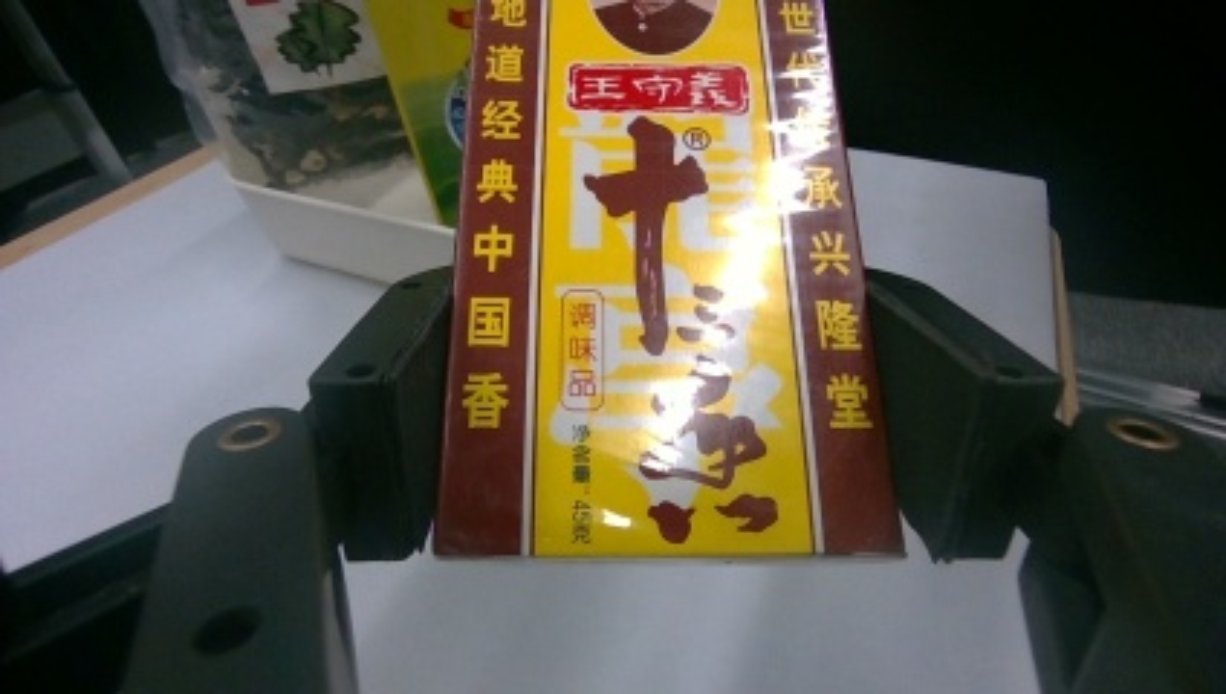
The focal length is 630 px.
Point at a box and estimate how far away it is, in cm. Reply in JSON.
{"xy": [666, 432], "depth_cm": 7.4}
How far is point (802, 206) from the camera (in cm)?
8.5
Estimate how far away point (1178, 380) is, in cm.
108.3
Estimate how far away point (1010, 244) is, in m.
0.32
